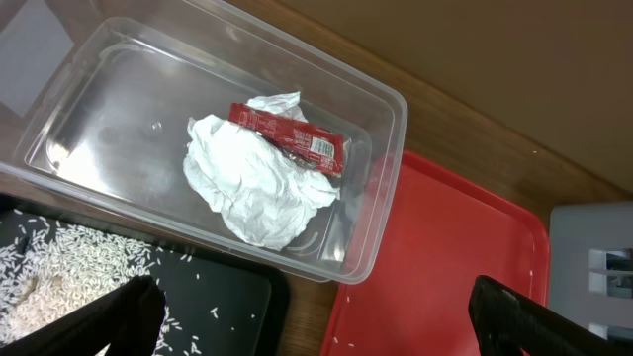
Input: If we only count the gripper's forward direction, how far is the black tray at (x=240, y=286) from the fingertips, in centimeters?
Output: 16.6 centimeters.
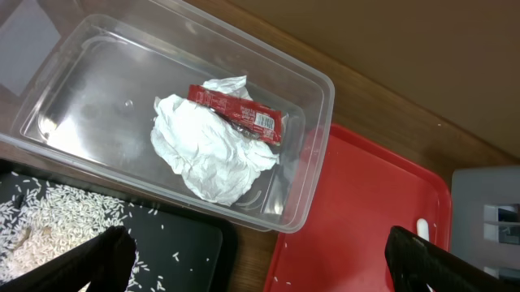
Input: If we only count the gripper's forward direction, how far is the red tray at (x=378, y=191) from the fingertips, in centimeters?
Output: 27.6 centimeters.
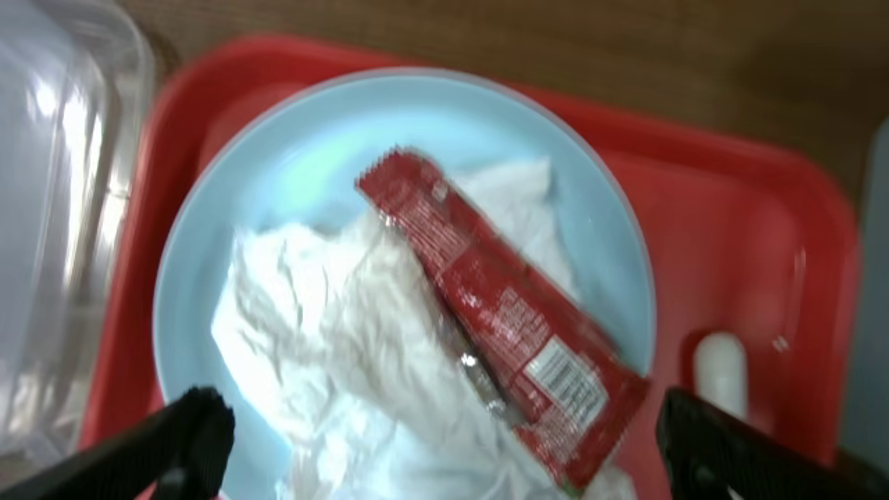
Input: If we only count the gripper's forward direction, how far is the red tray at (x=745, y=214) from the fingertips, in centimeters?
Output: 12.0 centimeters.
